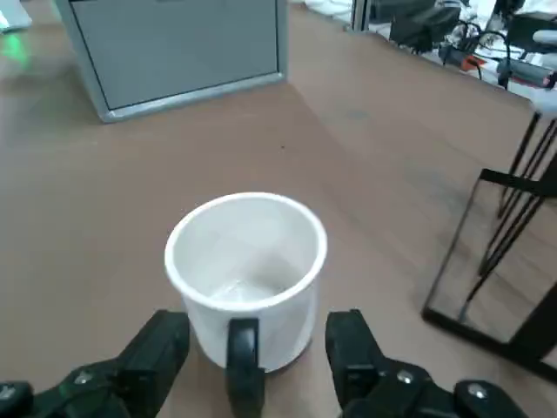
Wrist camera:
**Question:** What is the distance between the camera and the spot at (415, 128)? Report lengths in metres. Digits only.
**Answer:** 0.494

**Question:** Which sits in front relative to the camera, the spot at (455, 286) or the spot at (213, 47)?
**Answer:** spot at (455, 286)

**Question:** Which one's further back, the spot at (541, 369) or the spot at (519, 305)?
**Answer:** spot at (519, 305)

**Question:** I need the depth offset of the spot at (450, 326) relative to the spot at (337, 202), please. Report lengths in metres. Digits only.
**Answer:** -0.123

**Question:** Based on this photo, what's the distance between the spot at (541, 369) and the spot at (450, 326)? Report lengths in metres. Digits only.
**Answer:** 0.056

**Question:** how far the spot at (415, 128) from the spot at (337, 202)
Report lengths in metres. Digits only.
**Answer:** 0.220

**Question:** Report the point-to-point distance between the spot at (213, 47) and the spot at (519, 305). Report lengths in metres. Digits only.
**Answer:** 0.547

